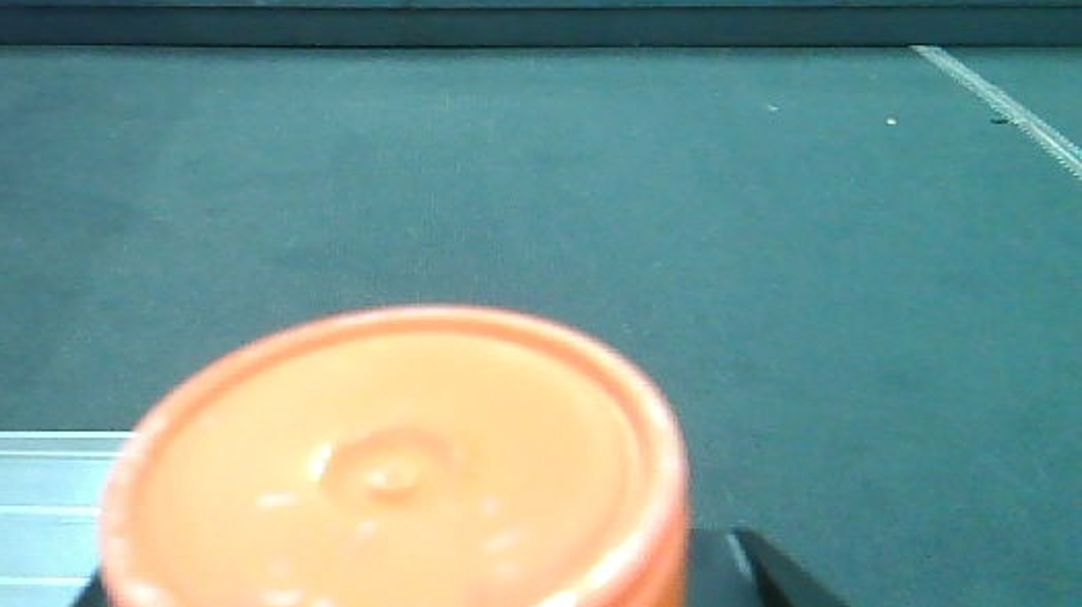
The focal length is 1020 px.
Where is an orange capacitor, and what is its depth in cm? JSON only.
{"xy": [391, 523], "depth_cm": 7.3}
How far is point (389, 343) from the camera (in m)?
0.09
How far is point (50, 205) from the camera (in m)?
0.76
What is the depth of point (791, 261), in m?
0.68
